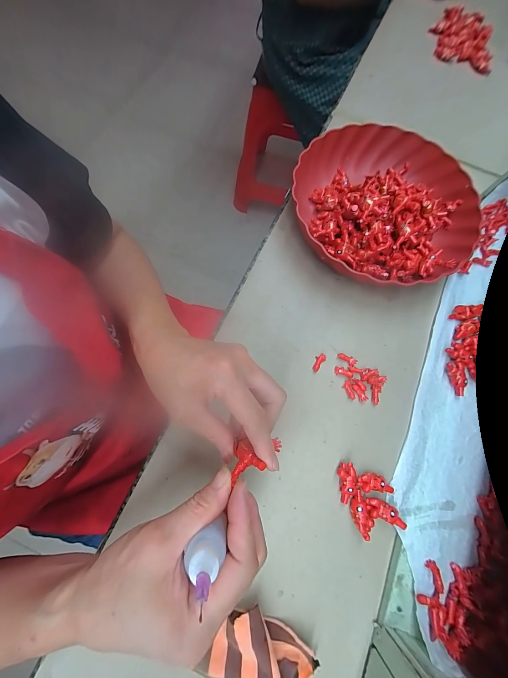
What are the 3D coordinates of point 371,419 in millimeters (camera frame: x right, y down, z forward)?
(138, 95, 298)

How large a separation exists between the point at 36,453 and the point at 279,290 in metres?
0.287

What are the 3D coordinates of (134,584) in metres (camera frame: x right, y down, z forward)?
(-0.064, 0.131, 0.135)

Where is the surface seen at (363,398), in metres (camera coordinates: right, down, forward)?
(0.130, 0.071, 0.299)

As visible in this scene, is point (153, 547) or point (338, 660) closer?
point (153, 547)

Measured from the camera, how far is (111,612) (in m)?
0.131

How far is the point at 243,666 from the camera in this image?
21.8cm

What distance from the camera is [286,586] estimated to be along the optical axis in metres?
0.251

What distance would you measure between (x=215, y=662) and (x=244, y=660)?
0.027 metres

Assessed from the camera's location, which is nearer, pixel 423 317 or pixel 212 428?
pixel 212 428

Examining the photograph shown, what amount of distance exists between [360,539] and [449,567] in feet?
0.268

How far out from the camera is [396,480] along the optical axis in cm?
28.0

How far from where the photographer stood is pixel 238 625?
217 mm

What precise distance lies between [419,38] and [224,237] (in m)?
1.010

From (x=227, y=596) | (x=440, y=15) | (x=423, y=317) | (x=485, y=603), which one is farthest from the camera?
(x=440, y=15)

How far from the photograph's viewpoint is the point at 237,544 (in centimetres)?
15.0

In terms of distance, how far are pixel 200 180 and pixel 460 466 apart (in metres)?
1.665

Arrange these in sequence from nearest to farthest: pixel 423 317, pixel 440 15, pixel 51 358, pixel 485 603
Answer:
1. pixel 51 358
2. pixel 485 603
3. pixel 423 317
4. pixel 440 15

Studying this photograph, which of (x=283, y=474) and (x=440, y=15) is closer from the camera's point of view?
(x=283, y=474)

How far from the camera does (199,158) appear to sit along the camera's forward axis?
4.546ft

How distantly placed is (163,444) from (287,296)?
229 millimetres

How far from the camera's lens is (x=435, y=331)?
32.6 cm

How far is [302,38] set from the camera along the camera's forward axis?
59.5 centimetres
